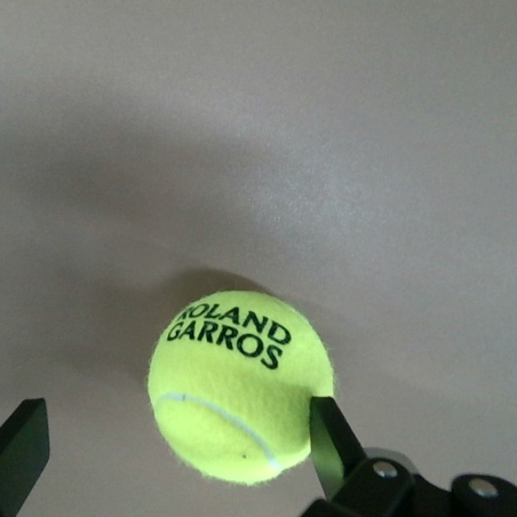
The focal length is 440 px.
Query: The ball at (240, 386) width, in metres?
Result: 0.056 metres
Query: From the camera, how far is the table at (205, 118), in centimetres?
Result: 16.7 centimetres
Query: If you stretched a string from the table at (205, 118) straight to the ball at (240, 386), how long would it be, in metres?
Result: 0.097 metres
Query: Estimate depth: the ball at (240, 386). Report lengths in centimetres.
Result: 13.8 centimetres
